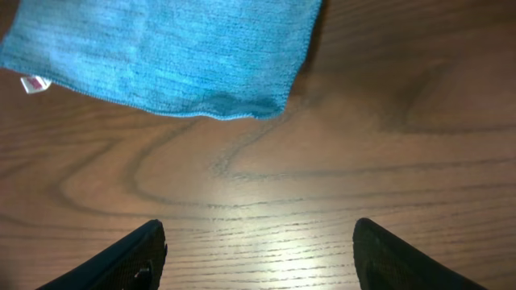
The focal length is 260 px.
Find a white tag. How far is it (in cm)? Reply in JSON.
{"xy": [36, 84], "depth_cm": 26.6}
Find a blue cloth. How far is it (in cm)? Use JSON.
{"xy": [172, 57], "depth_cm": 22.2}
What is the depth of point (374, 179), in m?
0.191
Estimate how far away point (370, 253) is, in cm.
8.2
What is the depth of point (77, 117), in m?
0.258
